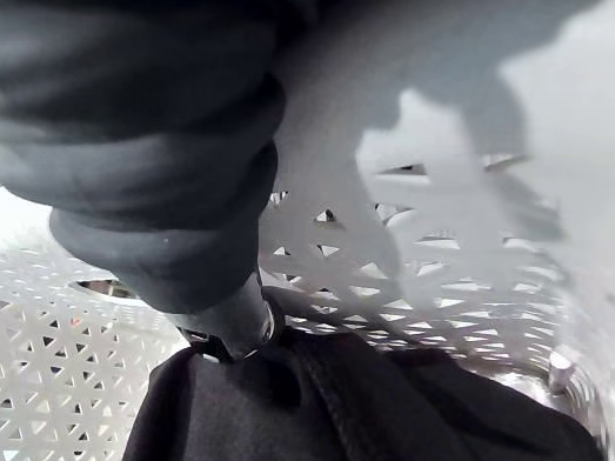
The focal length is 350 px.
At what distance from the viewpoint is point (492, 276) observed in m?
0.09

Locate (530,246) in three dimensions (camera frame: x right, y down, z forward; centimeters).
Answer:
(4.7, 0.3, 7.6)

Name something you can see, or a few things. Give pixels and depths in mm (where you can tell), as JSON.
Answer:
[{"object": "white laundry basket", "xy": [450, 261], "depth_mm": 87}, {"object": "silver digit", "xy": [228, 322], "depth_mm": 81}, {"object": "black garment", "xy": [321, 448]}]

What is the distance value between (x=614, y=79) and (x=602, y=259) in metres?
0.04

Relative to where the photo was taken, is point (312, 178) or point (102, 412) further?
point (102, 412)

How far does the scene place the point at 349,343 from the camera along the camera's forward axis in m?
0.10

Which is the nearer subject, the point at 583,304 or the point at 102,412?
the point at 583,304

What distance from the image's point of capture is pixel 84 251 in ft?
0.18

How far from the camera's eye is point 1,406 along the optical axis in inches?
6.44

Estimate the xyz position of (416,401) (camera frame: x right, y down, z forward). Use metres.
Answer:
(0.028, 0.044, 0.089)

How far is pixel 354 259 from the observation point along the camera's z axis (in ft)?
0.31

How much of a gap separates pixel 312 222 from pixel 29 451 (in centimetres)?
20.6

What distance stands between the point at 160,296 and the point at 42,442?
0.624 ft

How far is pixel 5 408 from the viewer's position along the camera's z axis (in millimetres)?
165

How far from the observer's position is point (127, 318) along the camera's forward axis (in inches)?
8.15

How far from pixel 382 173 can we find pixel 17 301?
0.19 metres

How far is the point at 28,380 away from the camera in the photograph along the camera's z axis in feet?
0.57

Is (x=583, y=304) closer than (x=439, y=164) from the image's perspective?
No
